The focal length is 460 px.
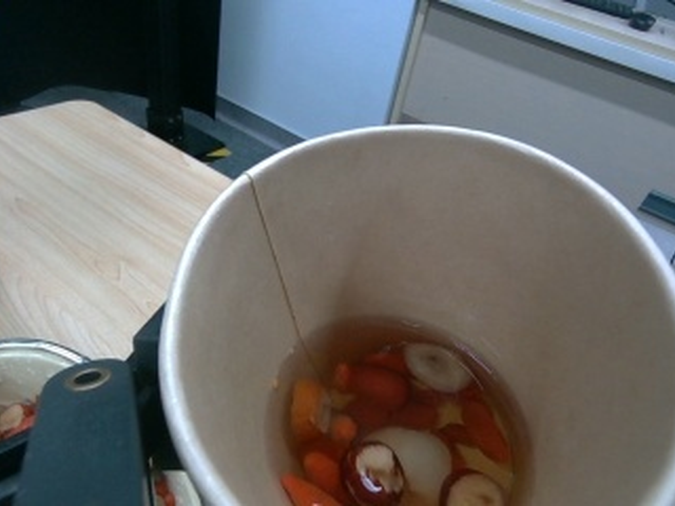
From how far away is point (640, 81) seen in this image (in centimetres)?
108.6

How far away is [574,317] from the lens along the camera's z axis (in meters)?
0.088

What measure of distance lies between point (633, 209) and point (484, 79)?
1.832ft

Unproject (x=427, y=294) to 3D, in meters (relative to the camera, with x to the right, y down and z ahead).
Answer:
(0.026, 0.012, 0.130)

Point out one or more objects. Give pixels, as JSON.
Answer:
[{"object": "cup", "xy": [543, 275]}]

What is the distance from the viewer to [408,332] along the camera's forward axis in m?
0.141

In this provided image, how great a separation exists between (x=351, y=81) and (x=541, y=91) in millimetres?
614

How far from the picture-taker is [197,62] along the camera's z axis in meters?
1.576

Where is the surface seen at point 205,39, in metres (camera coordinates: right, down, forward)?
(-0.434, -0.707, 1.525)

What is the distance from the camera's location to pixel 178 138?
1.679 metres

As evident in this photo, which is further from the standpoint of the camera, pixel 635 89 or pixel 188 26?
pixel 188 26

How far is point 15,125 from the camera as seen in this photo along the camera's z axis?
0.554 meters

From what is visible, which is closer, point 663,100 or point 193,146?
point 663,100

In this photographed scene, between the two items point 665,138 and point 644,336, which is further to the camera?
point 665,138

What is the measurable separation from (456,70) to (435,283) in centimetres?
139.0

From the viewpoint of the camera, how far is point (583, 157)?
4.092 feet

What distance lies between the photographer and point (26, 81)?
139.3 centimetres

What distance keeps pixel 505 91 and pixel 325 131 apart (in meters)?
0.666
